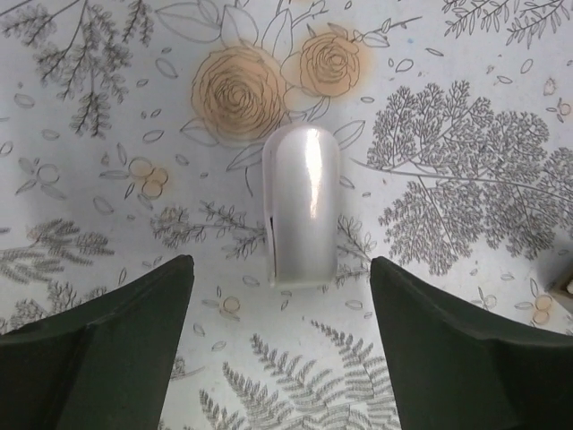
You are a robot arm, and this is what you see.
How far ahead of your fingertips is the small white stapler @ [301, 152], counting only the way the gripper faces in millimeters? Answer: 8 millimetres.
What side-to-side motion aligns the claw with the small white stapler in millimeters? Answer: That's 8 millimetres right.
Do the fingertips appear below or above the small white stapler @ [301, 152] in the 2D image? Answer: The fingertips appear below the small white stapler @ [301, 152] in the 2D image.
